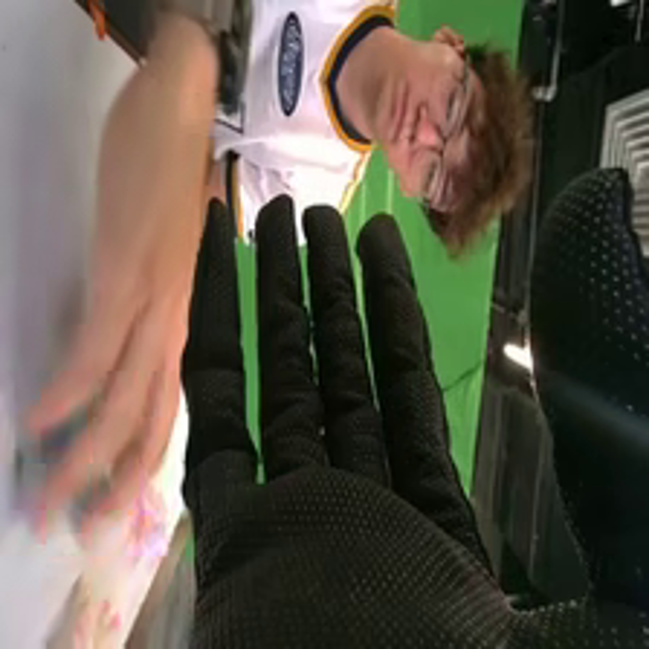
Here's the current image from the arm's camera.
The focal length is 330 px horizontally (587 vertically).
Question: When you look at this picture and think about how far things are from the camera, which would you say is nearer, the surface at (111, 39) or the surface at (44, 117)?
Answer: surface at (44, 117)

Question: Need depth of the surface at (27, 99) from the camera. [cm] Number only.
Answer: 17.9

Question: Is it more than 60 cm from the camera to the surface at (123, 546)?
Answer: no

Question: What's the camera depth reading for the surface at (39, 378) (cm)? Number only.
Answer: 18.9

Question: How far away does the surface at (36, 152) sit from the point where this was shot (cm)? Number only.
Answer: 18.5

Question: the depth at the surface at (42, 491) (cm)? Number only.
Answer: 19.3

Question: The surface at (42, 491) to the surface at (44, 117), how far (cm)? Number only.
Answer: 12.4

